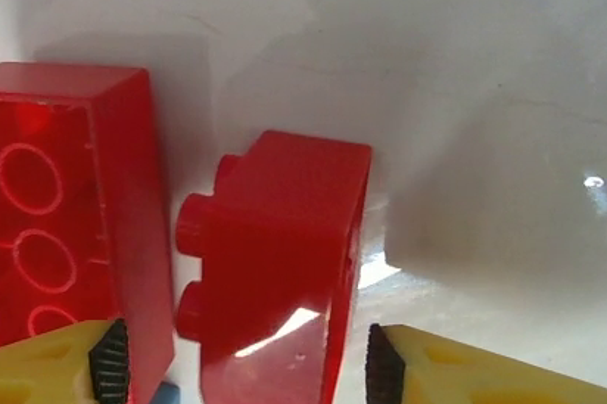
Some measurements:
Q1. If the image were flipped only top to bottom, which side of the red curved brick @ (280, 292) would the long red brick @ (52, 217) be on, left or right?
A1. left

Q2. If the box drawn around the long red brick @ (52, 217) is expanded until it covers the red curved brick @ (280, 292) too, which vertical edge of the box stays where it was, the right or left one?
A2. left

